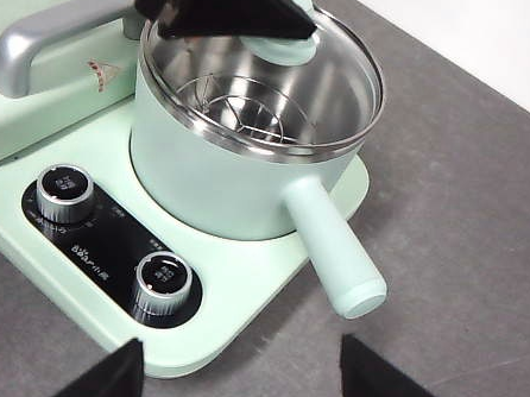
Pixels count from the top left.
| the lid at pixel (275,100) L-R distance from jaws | Right by 2.5 centimeters |
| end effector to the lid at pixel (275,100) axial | 29.7 centimeters |
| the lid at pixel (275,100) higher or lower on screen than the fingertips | Higher |
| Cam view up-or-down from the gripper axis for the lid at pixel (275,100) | Up |
